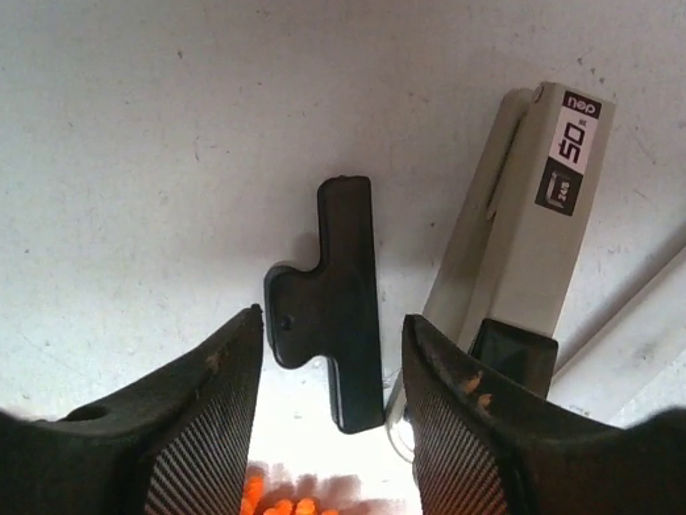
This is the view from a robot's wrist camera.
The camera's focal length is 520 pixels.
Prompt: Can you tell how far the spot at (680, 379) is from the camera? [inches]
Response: About 8.5 inches

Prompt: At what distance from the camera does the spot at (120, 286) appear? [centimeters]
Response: About 20.6 centimeters

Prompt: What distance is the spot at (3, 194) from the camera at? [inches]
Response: About 7.9 inches

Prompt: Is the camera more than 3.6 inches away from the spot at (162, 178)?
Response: Yes

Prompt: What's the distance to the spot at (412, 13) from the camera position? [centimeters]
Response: About 19.7 centimeters

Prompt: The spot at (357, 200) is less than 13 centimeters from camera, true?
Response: No

